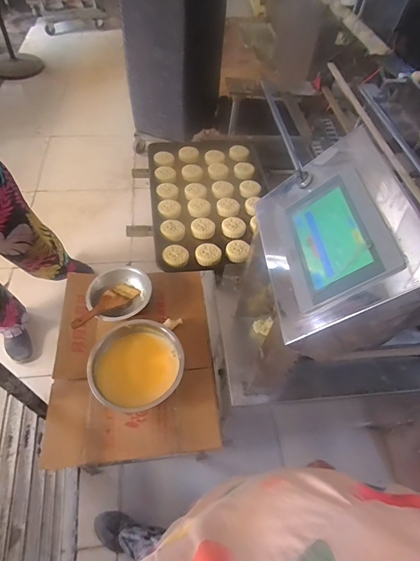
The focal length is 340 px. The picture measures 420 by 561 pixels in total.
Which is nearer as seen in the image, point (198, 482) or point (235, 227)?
point (235, 227)

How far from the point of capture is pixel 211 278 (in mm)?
994

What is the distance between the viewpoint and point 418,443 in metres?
1.415

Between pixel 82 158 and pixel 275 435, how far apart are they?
2100mm

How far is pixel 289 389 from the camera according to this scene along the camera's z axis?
2.601 ft

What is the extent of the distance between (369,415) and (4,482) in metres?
1.270

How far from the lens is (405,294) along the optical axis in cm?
41.6

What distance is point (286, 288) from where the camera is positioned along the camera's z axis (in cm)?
52.9

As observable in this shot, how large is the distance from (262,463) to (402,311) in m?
1.060

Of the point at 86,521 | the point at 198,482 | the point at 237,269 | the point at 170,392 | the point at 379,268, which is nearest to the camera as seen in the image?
the point at 379,268

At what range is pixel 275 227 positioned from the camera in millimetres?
592

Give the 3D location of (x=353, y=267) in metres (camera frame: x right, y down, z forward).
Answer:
(0.195, -0.018, 0.461)

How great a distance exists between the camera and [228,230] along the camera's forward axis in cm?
102.4

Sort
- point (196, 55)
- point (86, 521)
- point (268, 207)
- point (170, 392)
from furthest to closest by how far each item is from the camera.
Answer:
point (196, 55) → point (86, 521) → point (170, 392) → point (268, 207)

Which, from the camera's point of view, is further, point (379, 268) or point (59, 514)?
point (59, 514)

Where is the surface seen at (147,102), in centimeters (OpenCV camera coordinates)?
(-37.5, -106.5, 203.4)

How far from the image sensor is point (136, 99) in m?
2.046

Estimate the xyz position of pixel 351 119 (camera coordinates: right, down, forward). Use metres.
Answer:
(0.481, -0.548, 1.153)

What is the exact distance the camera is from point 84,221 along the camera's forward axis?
1.930 m

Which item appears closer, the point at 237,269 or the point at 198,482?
the point at 237,269

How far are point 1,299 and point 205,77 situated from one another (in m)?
1.811

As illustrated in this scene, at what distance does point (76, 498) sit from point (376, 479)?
1.116 meters

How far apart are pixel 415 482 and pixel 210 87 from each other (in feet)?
7.879
